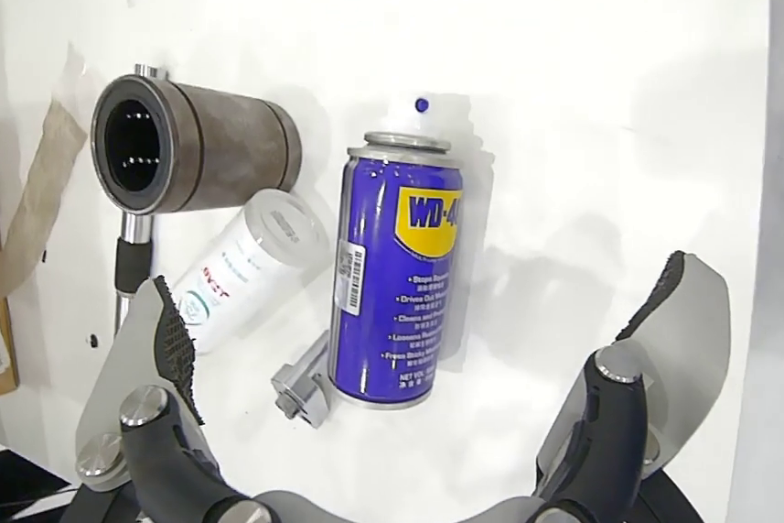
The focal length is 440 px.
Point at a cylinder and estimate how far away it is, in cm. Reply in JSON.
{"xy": [198, 147], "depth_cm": 15.8}
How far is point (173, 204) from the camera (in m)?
0.164
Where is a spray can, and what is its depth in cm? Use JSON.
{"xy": [396, 264], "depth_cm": 15.2}
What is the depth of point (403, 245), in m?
0.151
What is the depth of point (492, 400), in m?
0.187
